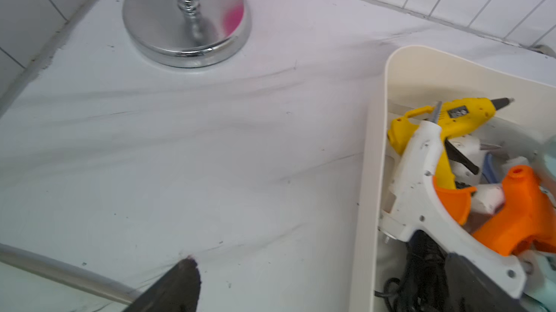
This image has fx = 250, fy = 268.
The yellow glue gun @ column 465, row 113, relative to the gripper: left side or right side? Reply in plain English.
To line up with the yellow glue gun @ column 465, row 113, the gripper must shift right.

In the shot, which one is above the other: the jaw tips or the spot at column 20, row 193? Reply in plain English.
The spot at column 20, row 193 appears above the jaw tips in the shot.

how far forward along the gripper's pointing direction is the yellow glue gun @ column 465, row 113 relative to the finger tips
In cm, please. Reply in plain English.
Moving straight along its axis, the tool tip reaches the level of the yellow glue gun @ column 465, row 113 after 17.1 cm.

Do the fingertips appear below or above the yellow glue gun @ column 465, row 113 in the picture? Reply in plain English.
The fingertips appear below the yellow glue gun @ column 465, row 113 in the picture.

